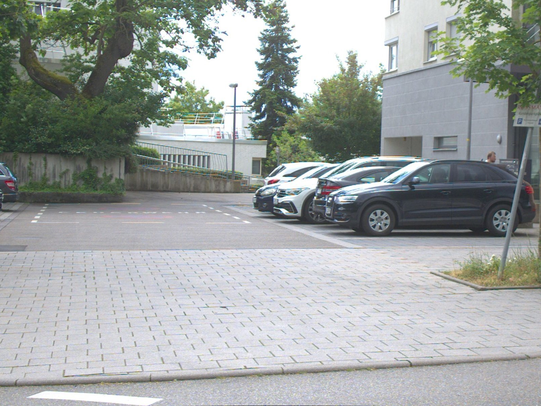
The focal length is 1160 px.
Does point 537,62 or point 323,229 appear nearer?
point 537,62

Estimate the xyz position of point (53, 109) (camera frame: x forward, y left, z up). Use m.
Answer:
(40.86, 7.65, 3.28)

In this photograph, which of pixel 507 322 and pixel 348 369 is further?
pixel 507 322

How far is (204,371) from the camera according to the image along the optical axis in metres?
9.00

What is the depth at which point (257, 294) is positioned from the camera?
13.9 m

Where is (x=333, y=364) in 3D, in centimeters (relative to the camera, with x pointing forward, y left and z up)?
(911, -50, -126)

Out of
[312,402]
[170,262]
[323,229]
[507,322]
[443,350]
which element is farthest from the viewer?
[323,229]

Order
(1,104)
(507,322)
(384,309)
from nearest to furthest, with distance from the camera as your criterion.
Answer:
(507,322) → (384,309) → (1,104)

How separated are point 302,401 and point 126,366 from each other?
1933 millimetres

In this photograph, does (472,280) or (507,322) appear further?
(472,280)

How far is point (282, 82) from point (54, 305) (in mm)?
58154

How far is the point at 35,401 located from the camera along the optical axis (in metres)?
8.42

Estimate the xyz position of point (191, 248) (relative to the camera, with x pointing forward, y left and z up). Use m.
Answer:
(20.08, 1.37, -0.78)

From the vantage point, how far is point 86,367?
9.38 m

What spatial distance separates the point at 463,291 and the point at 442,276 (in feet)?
5.12

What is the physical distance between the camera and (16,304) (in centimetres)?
1340

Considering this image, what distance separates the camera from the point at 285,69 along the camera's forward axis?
69.7 metres

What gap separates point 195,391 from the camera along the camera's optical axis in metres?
8.51

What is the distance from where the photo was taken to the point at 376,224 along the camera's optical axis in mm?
23354

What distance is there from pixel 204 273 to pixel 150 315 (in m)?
3.77

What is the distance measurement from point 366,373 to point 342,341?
1508mm

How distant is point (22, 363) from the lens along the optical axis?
31.5 ft

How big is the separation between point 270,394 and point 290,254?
10701 mm
